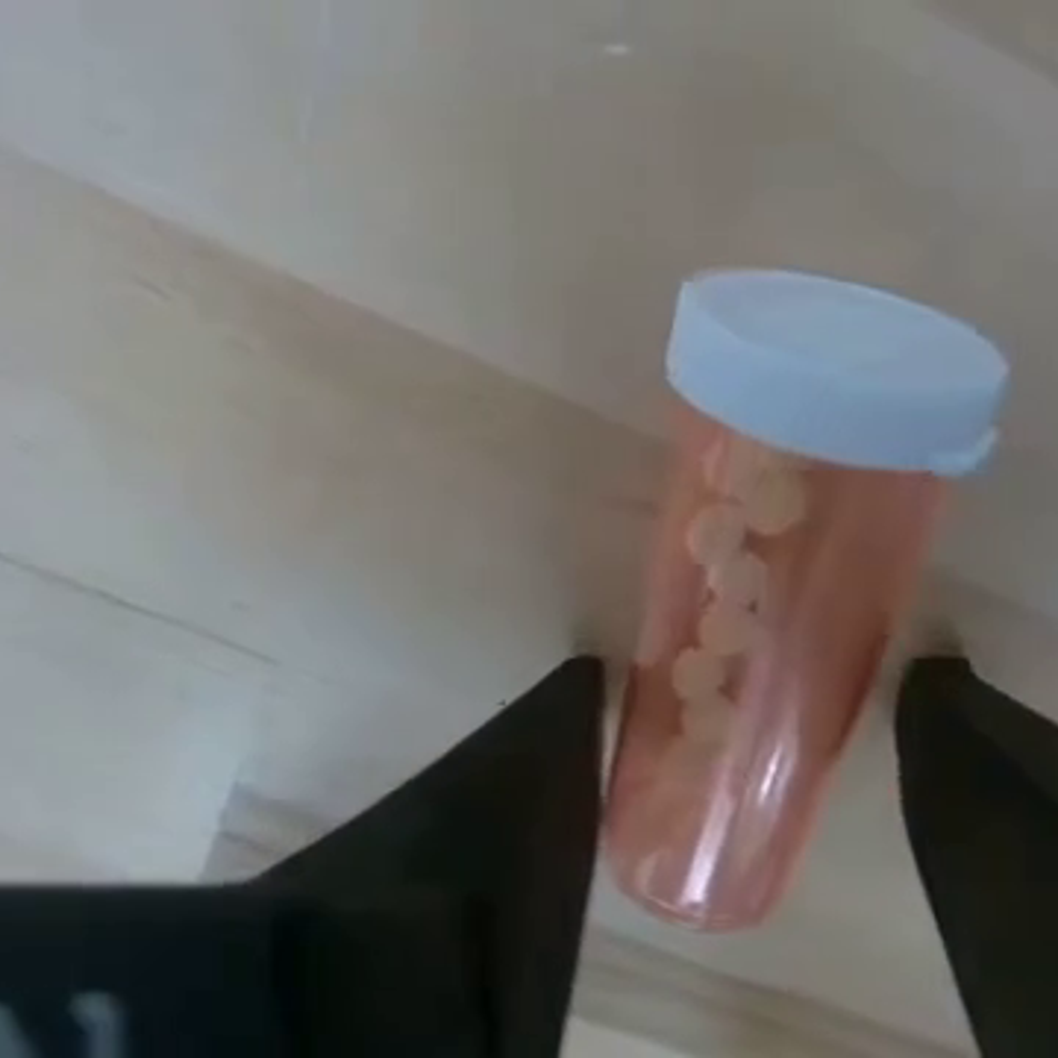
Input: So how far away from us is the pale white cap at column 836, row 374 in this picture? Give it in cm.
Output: Close to 8 cm.
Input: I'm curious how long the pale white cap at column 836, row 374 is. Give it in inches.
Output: I'd say 1 in.
